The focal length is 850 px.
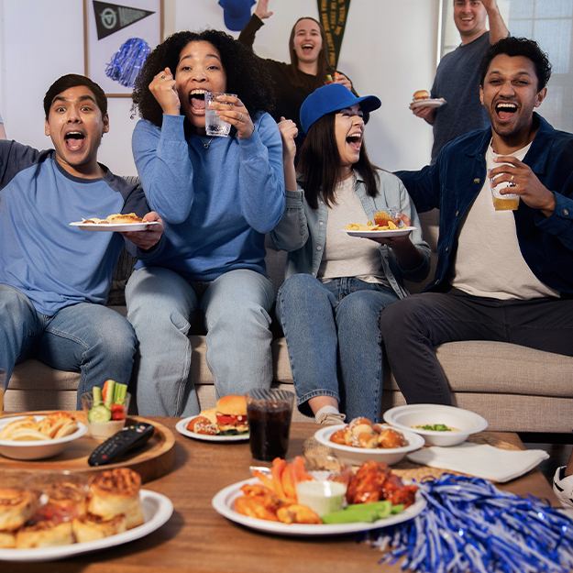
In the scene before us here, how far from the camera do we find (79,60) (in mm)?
4996

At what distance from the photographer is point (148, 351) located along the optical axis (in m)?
2.47

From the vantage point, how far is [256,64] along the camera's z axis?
2.89 metres

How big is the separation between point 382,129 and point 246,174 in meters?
2.44

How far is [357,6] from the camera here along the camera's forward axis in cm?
478

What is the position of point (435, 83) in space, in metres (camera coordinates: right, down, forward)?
(0.65, -0.88, 3.71)

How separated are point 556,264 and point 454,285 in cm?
34

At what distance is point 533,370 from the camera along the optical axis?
8.27 ft

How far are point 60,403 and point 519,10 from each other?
343 centimetres

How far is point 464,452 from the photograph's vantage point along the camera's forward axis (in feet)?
4.99

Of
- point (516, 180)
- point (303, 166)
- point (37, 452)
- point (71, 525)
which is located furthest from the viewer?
point (303, 166)

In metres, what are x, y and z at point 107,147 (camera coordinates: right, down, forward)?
(-1.06, -0.83, 5.04)

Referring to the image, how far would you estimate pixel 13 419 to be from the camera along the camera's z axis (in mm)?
1545

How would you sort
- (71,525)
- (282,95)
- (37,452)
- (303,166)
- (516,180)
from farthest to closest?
(282,95) → (303,166) → (516,180) → (37,452) → (71,525)

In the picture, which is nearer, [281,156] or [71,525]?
[71,525]

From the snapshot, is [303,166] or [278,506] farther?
[303,166]

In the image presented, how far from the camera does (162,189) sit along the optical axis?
2.56 m

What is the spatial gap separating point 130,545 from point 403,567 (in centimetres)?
35

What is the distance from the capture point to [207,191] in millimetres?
2715

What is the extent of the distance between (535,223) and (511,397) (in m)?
0.53

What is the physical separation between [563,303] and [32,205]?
169cm

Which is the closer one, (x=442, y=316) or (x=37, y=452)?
(x=37, y=452)

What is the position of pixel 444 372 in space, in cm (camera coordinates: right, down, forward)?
(47, 26, 253)
